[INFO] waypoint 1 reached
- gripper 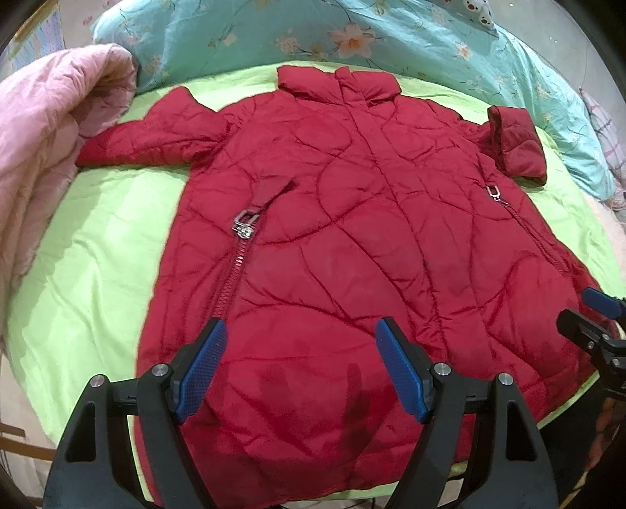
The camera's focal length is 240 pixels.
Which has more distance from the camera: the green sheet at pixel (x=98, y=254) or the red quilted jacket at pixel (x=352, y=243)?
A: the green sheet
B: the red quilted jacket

A

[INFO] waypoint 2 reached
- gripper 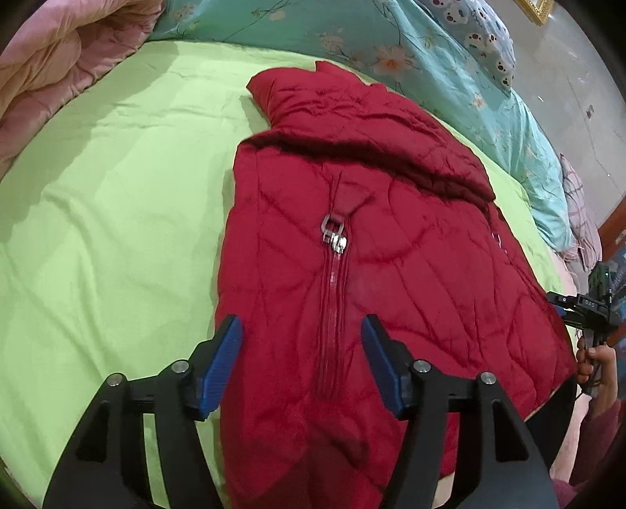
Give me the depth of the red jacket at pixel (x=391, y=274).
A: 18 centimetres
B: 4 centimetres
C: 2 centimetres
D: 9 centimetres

A

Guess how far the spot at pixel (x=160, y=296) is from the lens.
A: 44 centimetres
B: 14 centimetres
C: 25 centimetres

B

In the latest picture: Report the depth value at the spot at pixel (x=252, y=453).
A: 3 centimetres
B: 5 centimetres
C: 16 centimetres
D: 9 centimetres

D

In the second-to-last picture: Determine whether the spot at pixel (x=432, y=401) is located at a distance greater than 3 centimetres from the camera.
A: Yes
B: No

A

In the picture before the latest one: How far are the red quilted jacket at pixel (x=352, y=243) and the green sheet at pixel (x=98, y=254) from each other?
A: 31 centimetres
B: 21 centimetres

A

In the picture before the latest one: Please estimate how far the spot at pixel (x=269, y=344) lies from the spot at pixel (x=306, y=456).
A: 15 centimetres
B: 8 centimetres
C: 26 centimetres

B

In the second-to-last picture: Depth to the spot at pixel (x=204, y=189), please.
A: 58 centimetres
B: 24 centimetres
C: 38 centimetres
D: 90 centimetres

B

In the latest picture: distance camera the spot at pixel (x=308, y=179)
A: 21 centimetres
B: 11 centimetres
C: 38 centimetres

A

